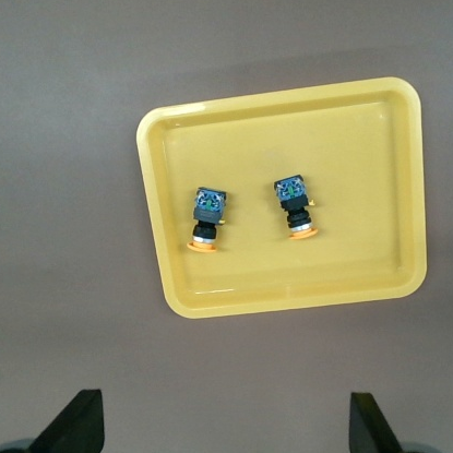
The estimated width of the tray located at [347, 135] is 33cm.
